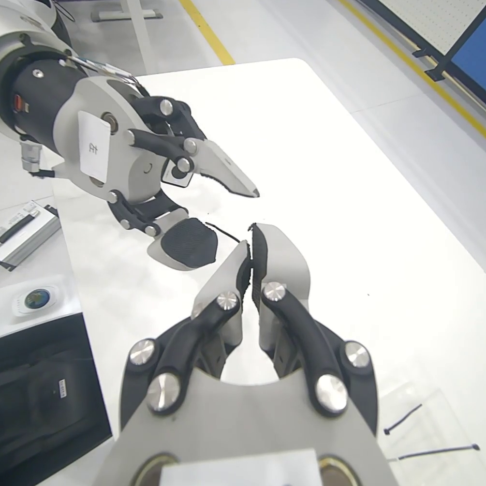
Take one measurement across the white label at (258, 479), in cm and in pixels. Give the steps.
Actual span ≈ 3.1 cm
Edge pixels: (160, 479), (320, 479)
Span in the image = 320 − 160 = 160 px
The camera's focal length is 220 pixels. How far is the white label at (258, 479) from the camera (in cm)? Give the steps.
Distance = focal length × actual span ÷ span in the image = 220 × 3.1 ÷ 160 = 4.3 cm
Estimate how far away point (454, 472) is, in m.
0.261
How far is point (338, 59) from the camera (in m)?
1.724
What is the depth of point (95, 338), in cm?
25.3
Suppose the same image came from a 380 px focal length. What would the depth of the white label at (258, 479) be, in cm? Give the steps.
Distance = focal length × actual span ÷ span in the image = 380 × 3.1 ÷ 160 = 7.4 cm
